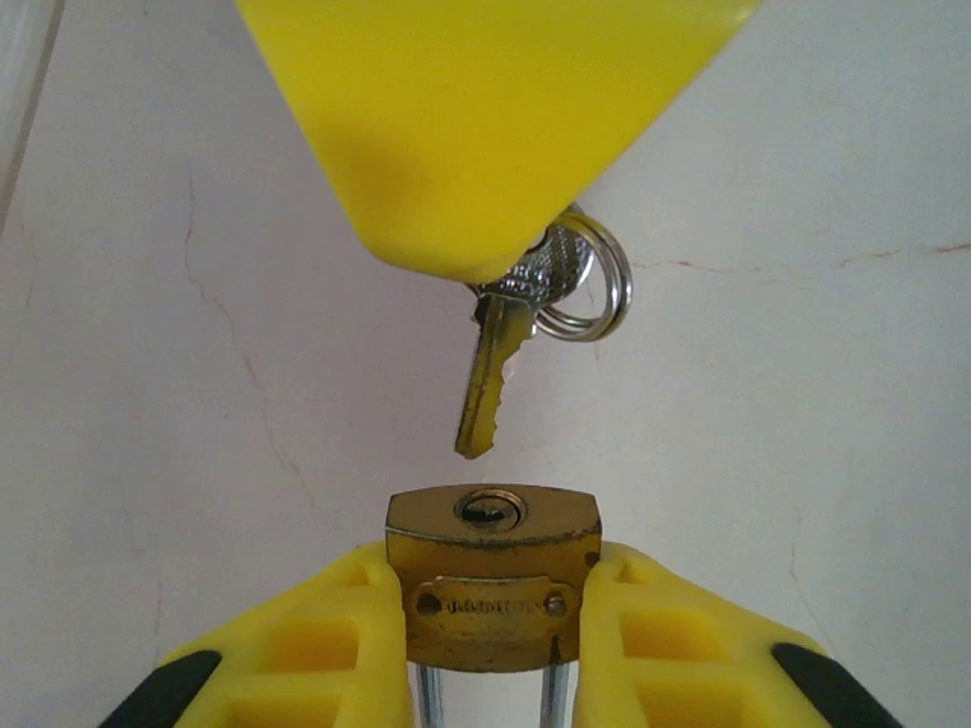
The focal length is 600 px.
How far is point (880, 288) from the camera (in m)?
0.175
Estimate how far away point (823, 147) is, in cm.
18.9
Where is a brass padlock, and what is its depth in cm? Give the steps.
Position in the image: (493, 561)
Opposite edges: (399, 578), (584, 578)
Span in the image = 584 − 399 = 185 px
Physical span ≈ 2.6 cm
Distance from the camera = focal length × physical span ÷ span in the image = 600 × 2.6 ÷ 185 = 8.4 cm
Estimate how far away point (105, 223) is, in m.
0.384
